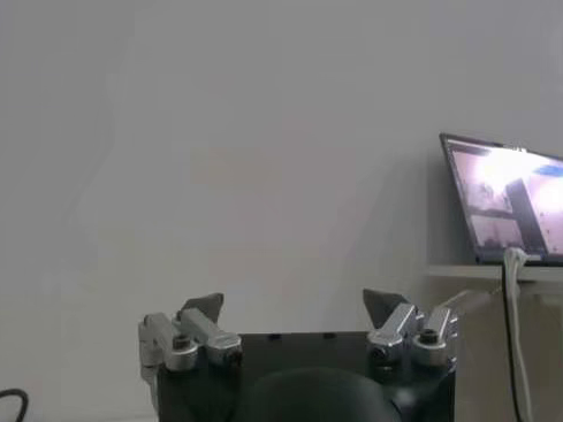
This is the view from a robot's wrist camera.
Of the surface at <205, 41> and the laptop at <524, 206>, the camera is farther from the laptop at <524, 206>.
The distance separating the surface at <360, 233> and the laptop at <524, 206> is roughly 303 mm.
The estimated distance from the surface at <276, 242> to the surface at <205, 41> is 310 mm.
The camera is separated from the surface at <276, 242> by 557 mm.
